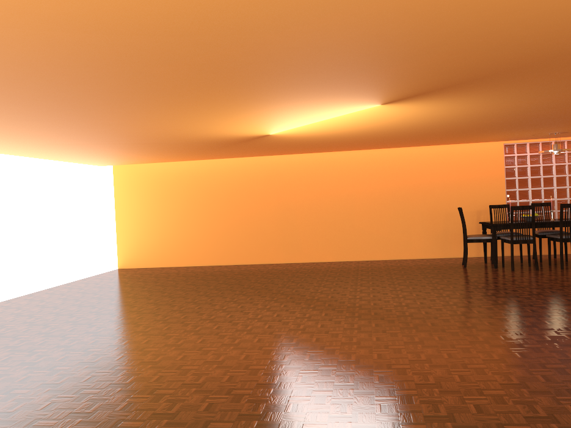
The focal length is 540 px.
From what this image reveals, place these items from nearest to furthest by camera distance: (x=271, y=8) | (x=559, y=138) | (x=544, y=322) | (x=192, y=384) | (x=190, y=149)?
1. (x=271, y=8)
2. (x=192, y=384)
3. (x=544, y=322)
4. (x=190, y=149)
5. (x=559, y=138)

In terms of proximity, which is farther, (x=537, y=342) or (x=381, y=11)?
(x=537, y=342)

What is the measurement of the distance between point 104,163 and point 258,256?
2799mm

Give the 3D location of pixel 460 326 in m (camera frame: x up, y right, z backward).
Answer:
(-0.83, 1.29, -4.01)

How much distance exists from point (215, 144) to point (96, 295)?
7.41 feet

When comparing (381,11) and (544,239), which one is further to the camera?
(544,239)

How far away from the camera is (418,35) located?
248cm

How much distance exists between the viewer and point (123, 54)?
2.56m

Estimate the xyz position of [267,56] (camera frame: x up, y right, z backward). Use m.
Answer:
(0.79, -0.09, -2.71)

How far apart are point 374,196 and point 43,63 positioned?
21.2 ft

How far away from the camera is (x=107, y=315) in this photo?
5.08 m

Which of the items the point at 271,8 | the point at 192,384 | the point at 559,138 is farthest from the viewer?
the point at 559,138

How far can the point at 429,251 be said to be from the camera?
8437 millimetres

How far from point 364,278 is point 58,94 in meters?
4.34

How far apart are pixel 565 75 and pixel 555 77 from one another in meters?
0.07

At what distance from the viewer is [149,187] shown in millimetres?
9076

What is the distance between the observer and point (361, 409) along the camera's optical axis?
252cm

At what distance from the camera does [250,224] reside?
348 inches

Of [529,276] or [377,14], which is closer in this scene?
[377,14]

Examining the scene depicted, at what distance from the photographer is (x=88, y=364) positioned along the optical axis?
350 centimetres

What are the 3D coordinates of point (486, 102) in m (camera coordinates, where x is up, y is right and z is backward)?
(0.91, 1.65, -4.43)

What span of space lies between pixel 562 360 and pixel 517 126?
3.67m

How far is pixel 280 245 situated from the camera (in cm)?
878
